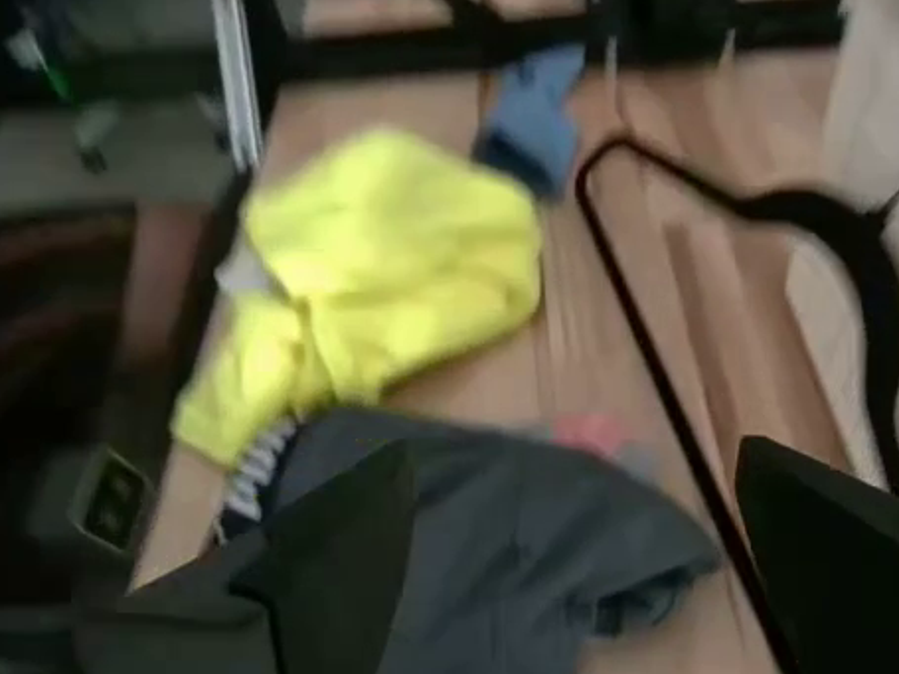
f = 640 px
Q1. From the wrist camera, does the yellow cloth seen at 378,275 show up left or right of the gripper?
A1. left

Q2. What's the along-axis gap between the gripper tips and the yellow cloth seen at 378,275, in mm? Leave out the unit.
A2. 274

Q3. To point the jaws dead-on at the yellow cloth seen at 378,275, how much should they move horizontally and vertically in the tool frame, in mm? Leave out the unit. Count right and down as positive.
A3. [-99, 35]

